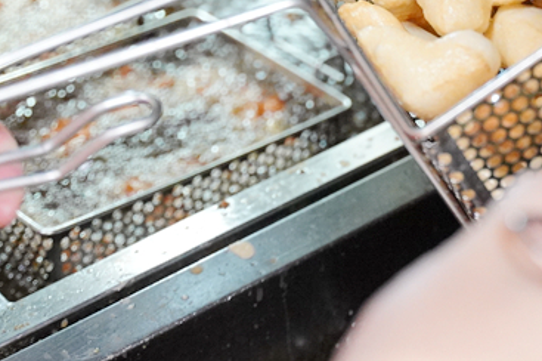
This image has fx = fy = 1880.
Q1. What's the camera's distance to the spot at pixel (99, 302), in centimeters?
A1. 96

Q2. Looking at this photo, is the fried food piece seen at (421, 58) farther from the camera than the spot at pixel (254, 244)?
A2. Nope.

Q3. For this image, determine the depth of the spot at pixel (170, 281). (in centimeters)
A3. 97

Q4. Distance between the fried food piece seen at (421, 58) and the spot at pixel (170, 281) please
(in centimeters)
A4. 23

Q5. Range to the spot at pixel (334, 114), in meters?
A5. 1.13

